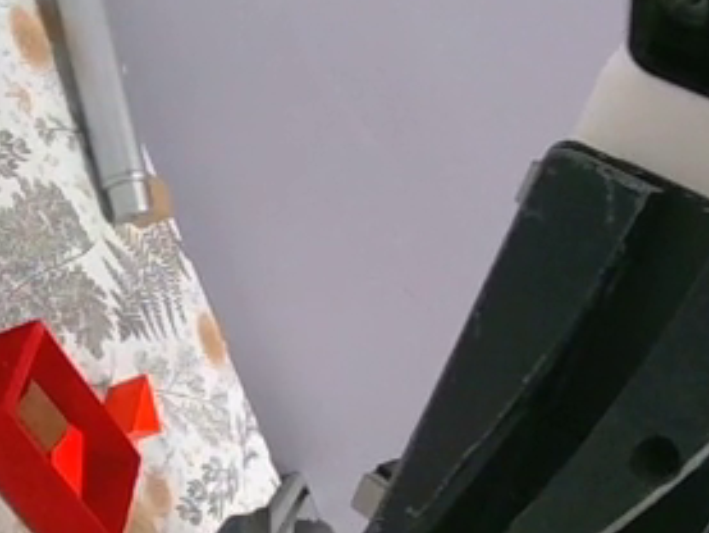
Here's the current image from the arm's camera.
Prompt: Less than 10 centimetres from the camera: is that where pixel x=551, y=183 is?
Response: Nope.

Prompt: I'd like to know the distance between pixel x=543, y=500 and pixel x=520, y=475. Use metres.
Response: 0.011 metres.

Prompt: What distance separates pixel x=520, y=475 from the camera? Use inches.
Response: 7.5 inches.

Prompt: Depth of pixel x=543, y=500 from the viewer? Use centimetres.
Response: 17.9 centimetres.

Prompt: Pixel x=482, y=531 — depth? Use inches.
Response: 7.2 inches.

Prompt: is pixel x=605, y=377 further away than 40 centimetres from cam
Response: Nope.

